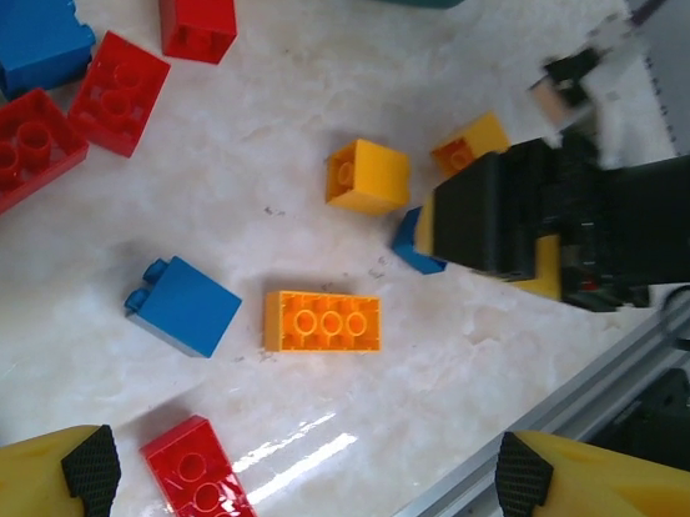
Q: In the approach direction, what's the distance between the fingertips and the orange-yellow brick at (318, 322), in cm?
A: 15.7
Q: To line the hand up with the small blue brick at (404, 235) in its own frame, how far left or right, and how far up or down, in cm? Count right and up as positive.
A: 6.2, -4.4
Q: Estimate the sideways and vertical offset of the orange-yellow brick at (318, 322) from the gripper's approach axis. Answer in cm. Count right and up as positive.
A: 0.6, -6.8
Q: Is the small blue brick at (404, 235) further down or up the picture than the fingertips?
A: up
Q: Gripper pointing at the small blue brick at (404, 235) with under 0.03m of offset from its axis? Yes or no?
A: no
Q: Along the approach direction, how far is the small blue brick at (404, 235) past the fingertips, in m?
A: 0.224
